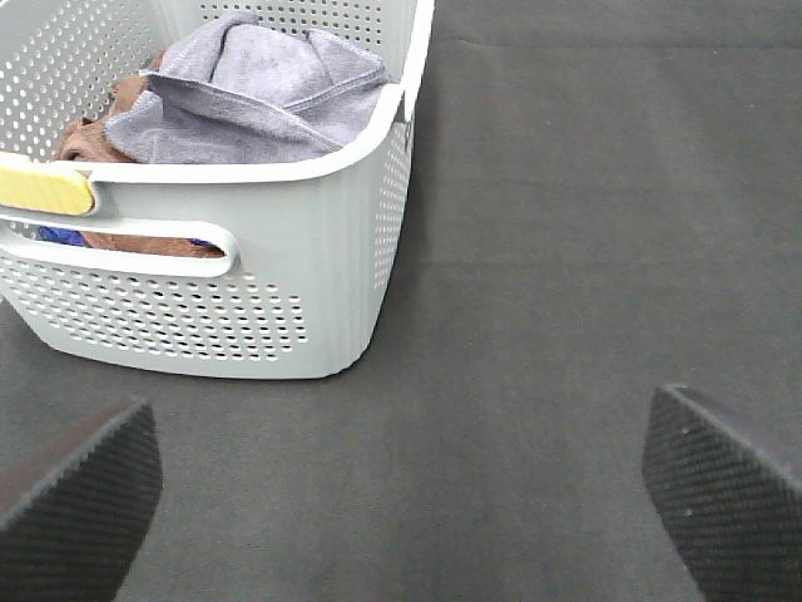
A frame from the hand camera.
Operator: I'd like the distance from the camera to the grey perforated basket seen at <251, 301>. Report lengths in inches.
Robot: Roughly 12.9 inches
Operator: In order to align with the grey perforated basket seen at <251, 301>, should the arm translate left or right?
Robot: Left
